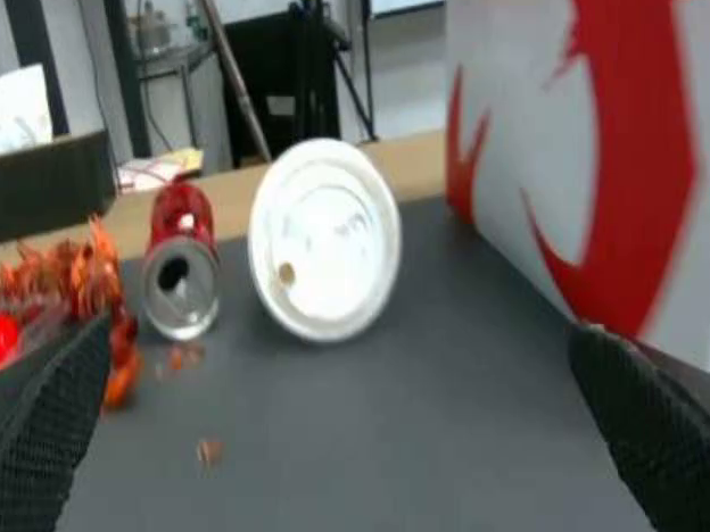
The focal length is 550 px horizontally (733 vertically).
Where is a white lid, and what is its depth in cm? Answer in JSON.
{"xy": [325, 216], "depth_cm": 33.5}
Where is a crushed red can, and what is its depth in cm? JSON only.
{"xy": [182, 269], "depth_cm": 39.6}
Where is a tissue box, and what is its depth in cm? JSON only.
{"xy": [644, 65], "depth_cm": 21.5}
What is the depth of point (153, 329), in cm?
40.7
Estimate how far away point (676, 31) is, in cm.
19.8
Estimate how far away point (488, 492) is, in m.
0.23
